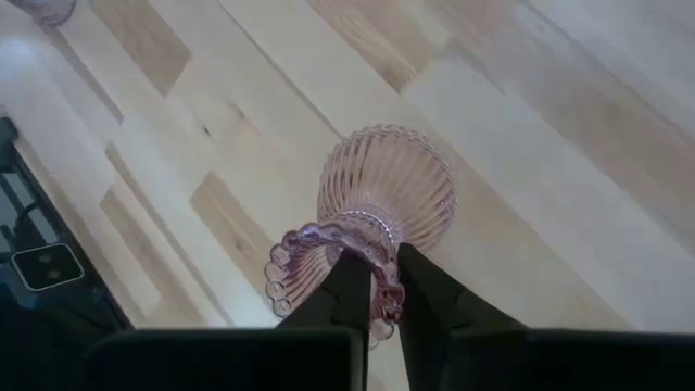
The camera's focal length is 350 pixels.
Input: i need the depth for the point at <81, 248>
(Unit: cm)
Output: About 34.9 centimetres.
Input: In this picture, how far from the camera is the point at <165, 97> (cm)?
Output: 28.6 centimetres.
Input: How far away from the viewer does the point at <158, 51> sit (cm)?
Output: That's 28.5 centimetres.
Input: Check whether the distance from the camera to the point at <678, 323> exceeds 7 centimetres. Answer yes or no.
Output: Yes
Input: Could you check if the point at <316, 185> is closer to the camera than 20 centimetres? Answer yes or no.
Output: No
